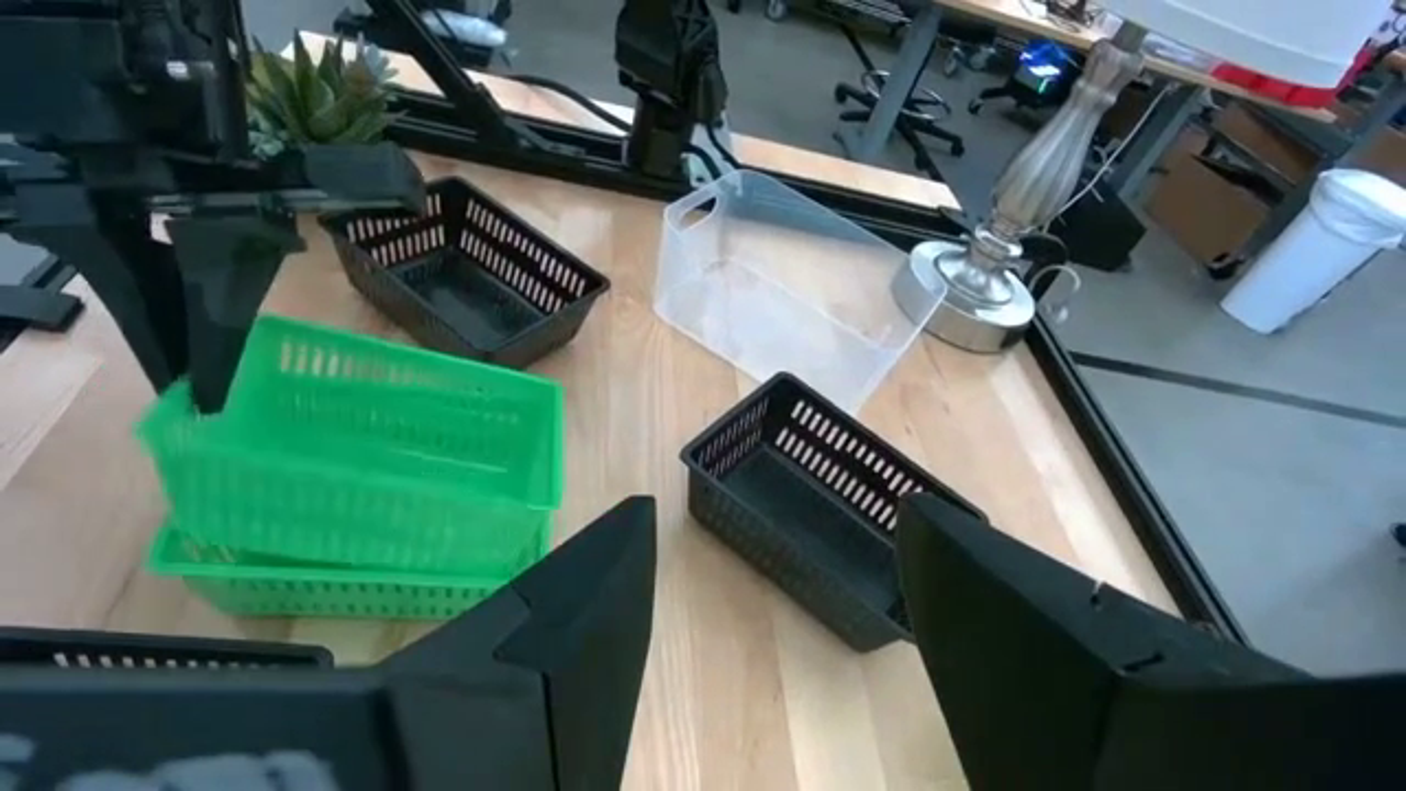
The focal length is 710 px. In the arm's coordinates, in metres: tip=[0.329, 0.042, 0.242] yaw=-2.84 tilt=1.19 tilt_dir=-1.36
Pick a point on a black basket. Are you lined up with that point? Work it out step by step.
Black basket: pixel (798, 482)
Going straight down, the gripper lands: below the picture
Gap right in the picture ≈ 0.104 m
Gap up in the picture ≈ 0.230 m
Picture right, in the arm's axes = (cos(yaw), sin(yaw)) = (cos(-2.84), sin(-2.84)) = (-0.955, -0.297)
Picture up, in the arm's axes = (-sin(yaw), cos(yaw)) = (0.297, -0.955)
Move = gap right × picture right + gap up × picture up = 0.104 × (-0.955, -0.297) + 0.230 × (0.297, -0.955) = (-0.031, -0.251) m
Goal = tip + move = (0.329, 0.042) + (-0.031, -0.251) = (0.298, -0.209) m
Length of the move = √((-0.031)² + (-0.251)²) = 0.253 m
Lined up (within 0.02 m)? 0.253 ≥ 0.02, so no
